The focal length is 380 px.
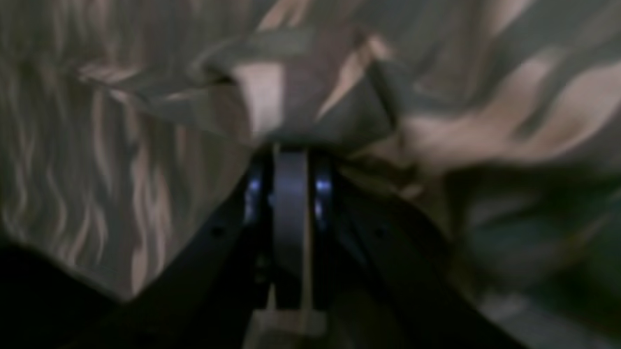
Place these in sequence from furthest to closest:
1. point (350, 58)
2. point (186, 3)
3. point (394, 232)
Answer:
point (186, 3) → point (350, 58) → point (394, 232)

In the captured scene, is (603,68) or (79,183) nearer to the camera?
(603,68)

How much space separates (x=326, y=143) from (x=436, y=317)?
7.0cm

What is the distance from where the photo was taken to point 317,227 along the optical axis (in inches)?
3.71

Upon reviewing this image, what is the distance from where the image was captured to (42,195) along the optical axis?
0.281 meters

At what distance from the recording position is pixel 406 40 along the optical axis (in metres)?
0.118

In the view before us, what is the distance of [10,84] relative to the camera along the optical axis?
0.908 ft

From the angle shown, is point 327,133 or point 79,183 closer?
point 327,133

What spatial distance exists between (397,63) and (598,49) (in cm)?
4.9

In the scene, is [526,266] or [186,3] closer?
[526,266]

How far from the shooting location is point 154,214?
210 millimetres

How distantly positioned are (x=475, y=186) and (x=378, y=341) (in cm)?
5.7

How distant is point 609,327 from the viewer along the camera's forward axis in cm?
9.8

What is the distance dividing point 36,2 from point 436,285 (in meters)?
0.283

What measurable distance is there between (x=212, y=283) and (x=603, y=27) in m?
0.108

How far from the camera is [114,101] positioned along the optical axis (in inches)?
8.28

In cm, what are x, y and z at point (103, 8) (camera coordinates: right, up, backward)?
(-10.8, 8.6, -20.2)

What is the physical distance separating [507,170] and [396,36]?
0.050m

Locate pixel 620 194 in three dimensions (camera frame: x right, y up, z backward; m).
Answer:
(0.074, -0.005, -0.093)

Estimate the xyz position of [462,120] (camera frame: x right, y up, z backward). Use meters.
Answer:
(0.041, 0.014, -0.107)

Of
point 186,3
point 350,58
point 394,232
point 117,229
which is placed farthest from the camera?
point 117,229

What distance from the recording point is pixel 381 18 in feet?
0.402

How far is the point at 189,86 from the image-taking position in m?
0.172
